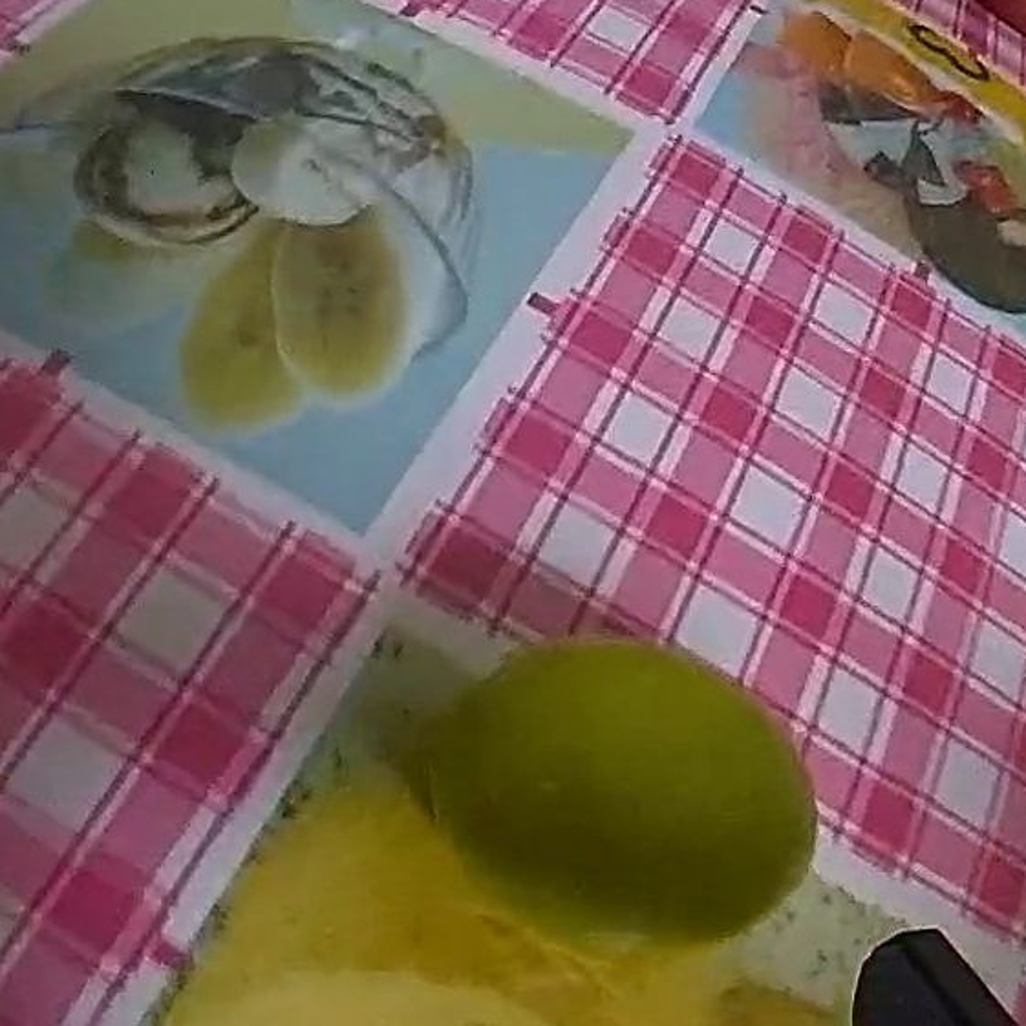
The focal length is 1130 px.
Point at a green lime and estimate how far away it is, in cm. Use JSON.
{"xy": [624, 796], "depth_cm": 12.4}
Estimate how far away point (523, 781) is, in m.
0.13
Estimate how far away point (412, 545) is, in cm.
16.9
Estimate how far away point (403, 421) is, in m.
0.18
